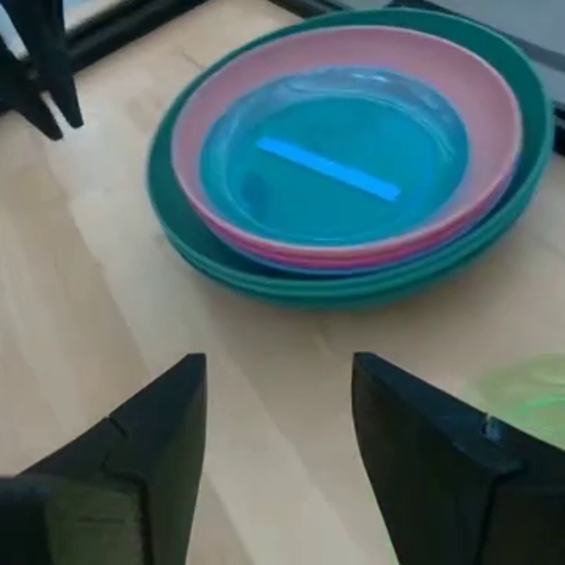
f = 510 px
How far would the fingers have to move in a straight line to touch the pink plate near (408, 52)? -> approx 0.294 metres
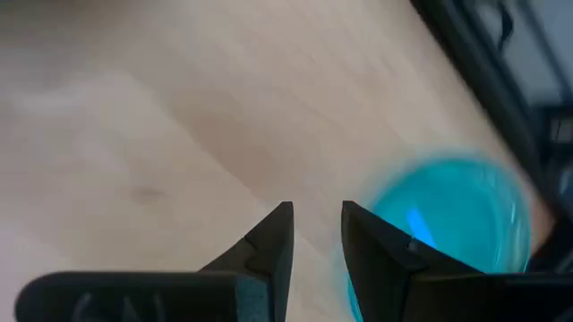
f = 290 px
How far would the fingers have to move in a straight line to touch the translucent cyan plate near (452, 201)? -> approx 0.165 metres
